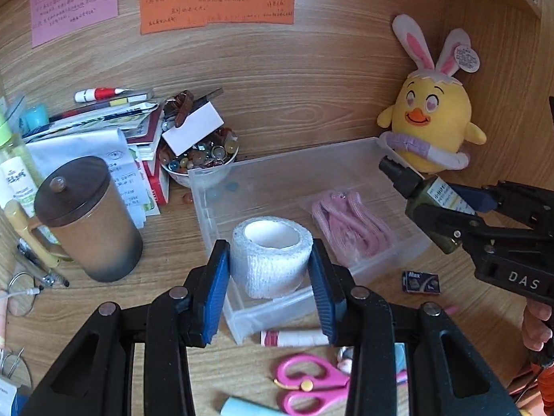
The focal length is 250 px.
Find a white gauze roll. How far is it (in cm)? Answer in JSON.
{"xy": [271, 250], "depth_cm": 9.9}
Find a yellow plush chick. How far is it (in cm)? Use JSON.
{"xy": [430, 114], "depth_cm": 31.1}
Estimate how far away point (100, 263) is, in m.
0.193
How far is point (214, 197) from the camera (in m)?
0.284
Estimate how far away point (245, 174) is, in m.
0.274
